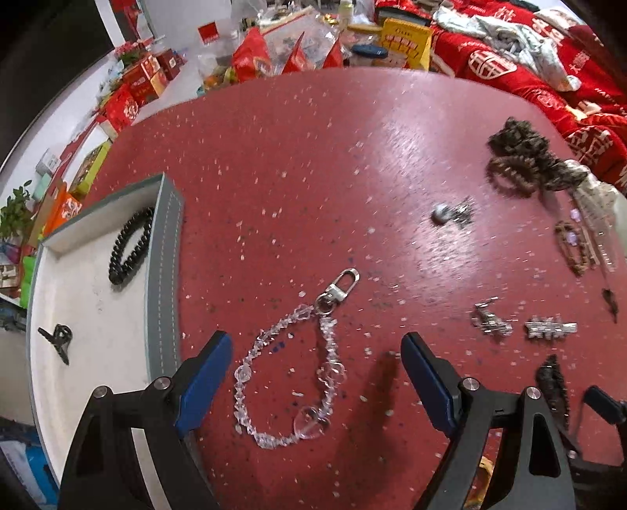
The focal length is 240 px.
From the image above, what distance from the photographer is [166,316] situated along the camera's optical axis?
12.1 centimetres

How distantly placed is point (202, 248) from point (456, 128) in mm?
266

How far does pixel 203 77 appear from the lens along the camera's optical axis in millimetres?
442

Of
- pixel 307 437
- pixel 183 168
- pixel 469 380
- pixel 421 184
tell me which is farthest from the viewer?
pixel 183 168

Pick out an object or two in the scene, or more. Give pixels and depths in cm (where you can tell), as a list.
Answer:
- grey tray (164, 251): 13.2 cm
- black coil hair tie (131, 244)
- clear crystal bead strap (288, 376)
- small black clip (58, 341)

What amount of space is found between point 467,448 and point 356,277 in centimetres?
11.0

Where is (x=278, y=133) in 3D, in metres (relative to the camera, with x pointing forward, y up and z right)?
(0.193, 0.122, -0.034)

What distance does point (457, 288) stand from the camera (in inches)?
5.27

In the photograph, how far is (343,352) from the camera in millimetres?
126

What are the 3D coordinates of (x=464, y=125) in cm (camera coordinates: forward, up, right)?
(19.4, 15.6, 16.3)

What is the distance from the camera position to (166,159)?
0.646 feet

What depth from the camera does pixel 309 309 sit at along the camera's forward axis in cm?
13.5

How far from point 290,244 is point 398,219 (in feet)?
0.24

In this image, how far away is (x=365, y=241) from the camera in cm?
14.9

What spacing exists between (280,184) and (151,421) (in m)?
0.16

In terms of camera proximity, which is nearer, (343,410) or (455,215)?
(343,410)

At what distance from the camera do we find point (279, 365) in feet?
0.41

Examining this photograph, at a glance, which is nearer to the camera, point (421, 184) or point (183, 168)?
point (421, 184)
